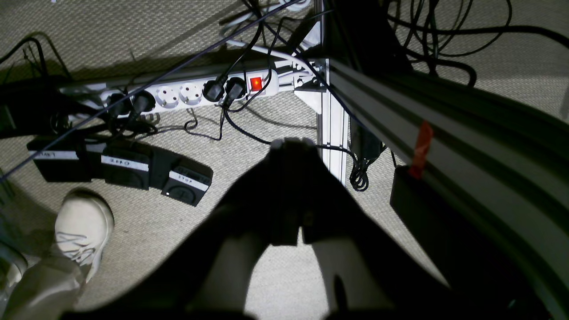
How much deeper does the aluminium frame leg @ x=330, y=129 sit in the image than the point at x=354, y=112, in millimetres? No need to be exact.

My estimate is 218 millimeters.

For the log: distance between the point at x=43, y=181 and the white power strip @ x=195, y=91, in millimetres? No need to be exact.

Around 497 millimeters, point to point.

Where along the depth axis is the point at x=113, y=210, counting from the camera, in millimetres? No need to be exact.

Its depth is about 658 millimeters.

